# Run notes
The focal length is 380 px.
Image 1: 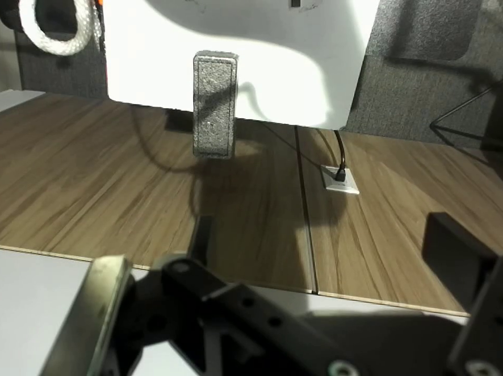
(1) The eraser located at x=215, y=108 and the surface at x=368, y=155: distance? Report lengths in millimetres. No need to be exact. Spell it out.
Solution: eight hundred twenty-one millimetres
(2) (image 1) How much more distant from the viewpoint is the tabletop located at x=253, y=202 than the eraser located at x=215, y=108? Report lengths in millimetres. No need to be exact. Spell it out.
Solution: three hundred ninety-one millimetres
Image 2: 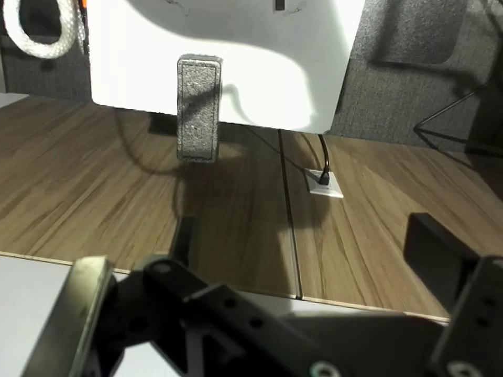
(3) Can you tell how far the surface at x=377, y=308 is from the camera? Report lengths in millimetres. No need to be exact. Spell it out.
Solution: five hundred ninety-four millimetres
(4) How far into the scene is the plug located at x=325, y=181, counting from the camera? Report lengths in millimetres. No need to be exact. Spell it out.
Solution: nine hundred sixty-three millimetres
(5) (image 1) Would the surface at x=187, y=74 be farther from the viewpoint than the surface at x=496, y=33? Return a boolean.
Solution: false
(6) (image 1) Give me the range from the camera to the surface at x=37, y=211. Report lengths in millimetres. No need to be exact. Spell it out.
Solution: seven hundred twenty-five millimetres
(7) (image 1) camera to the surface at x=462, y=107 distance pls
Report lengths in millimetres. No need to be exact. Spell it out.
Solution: one thousand two hundred ninety-four millimetres
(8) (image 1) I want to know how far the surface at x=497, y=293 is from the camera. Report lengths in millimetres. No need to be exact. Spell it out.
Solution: ninety-five millimetres
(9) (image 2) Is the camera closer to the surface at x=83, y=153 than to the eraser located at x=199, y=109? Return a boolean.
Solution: false
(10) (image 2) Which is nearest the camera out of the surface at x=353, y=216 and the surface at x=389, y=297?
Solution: the surface at x=389, y=297
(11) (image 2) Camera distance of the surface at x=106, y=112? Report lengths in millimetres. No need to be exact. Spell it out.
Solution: one thousand three hundred twenty-one millimetres
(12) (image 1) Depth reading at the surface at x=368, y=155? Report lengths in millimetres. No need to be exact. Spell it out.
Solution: one thousand one hundred fifty-seven millimetres
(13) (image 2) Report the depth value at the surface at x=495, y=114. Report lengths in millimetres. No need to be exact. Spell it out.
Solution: one thousand three hundred eighteen millimetres
